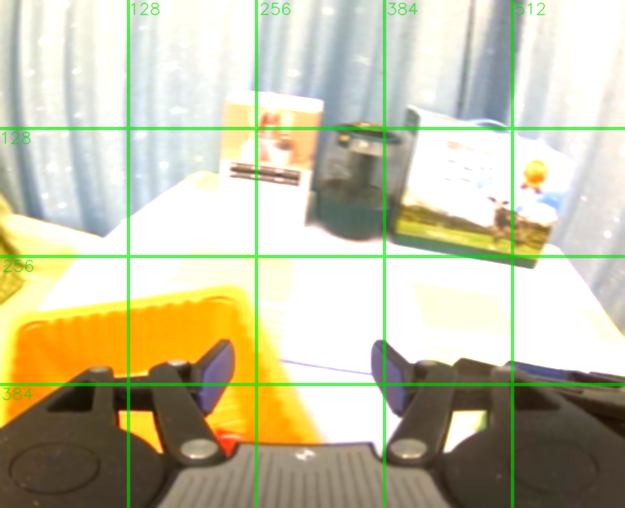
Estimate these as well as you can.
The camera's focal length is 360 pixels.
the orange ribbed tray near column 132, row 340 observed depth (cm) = 27.2
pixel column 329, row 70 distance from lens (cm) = 65.7
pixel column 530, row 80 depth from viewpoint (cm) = 54.5
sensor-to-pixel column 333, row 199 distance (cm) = 52.3
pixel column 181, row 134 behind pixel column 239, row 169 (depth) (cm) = 22.2
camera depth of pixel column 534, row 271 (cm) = 54.6
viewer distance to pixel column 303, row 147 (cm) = 49.4
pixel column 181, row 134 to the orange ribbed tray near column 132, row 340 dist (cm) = 59.4
